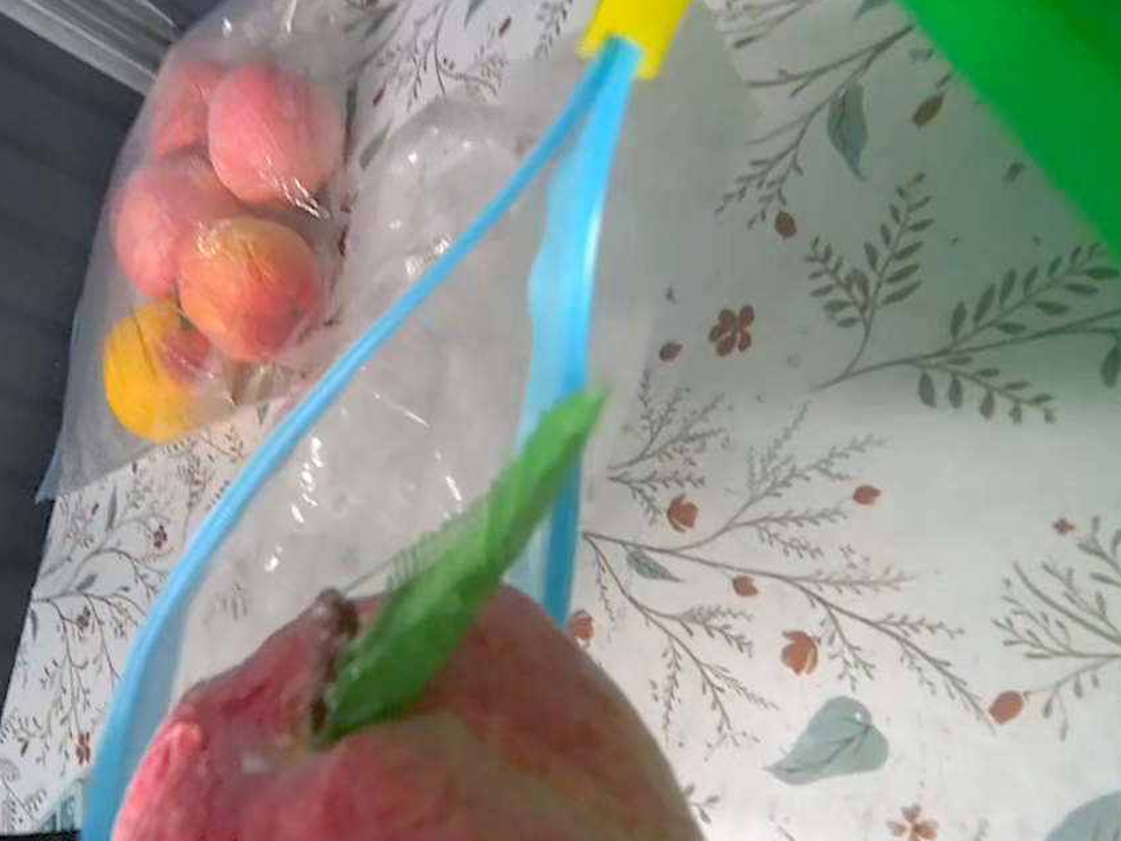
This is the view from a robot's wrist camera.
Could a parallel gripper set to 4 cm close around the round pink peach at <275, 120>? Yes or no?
No.
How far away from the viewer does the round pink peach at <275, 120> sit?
Estimated at 44.5 cm.
